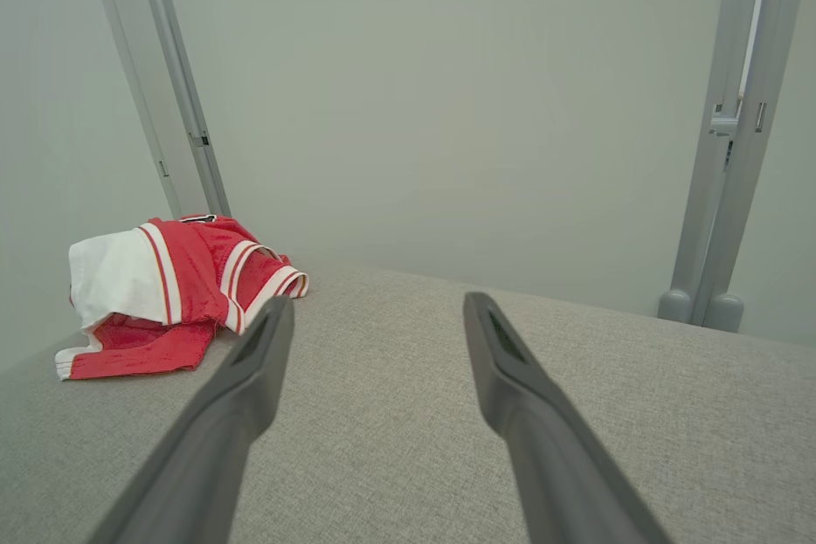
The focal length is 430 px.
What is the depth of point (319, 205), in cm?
87.0
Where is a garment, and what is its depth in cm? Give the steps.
Pixel: (178, 277)
Edge pixels: (71, 302), (308, 282)
Size in the image = √((308 - 71)² + (302 - 282)²) = 238 px
Physical size ≈ 23.0 cm
Depth = focal length · physical size / size in the image = 430 · 23.0 / 238 = 41.6 cm
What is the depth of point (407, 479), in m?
0.246
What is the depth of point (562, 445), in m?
0.069
